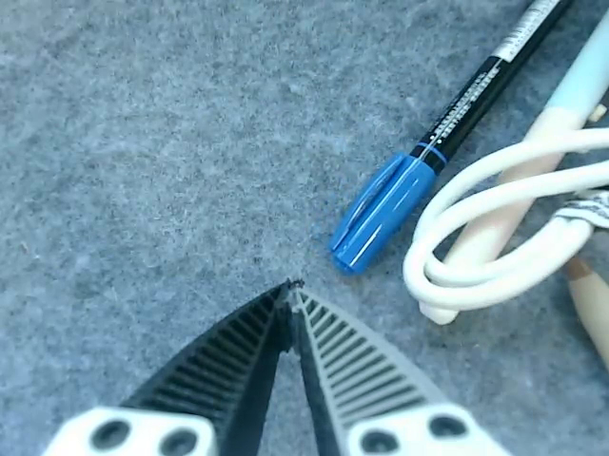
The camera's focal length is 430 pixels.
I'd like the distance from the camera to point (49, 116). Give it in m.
0.161 m, roughly.
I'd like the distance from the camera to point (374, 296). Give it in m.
0.134 m, roughly.
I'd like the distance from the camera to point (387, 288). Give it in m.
0.134 m, roughly.
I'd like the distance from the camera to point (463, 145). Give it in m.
0.137 m, roughly.
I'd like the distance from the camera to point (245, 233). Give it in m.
0.143 m, roughly.
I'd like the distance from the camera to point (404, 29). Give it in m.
0.145 m, roughly.
